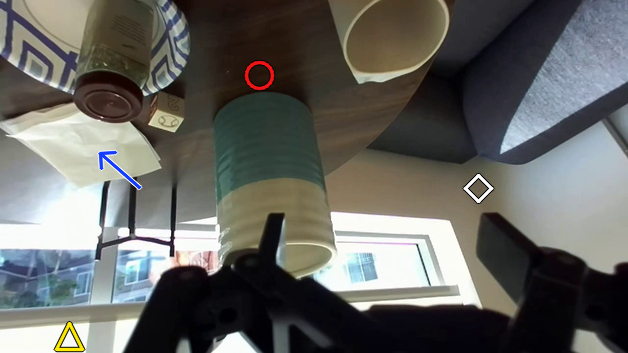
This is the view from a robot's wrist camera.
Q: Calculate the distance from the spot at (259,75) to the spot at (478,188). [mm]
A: 1642 millimetres.
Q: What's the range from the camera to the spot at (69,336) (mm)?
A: 1008 millimetres.
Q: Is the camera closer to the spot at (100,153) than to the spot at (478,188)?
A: Yep.
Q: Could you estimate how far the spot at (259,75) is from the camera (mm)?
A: 411 millimetres.
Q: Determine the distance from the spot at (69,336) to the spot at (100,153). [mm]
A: 835 millimetres.
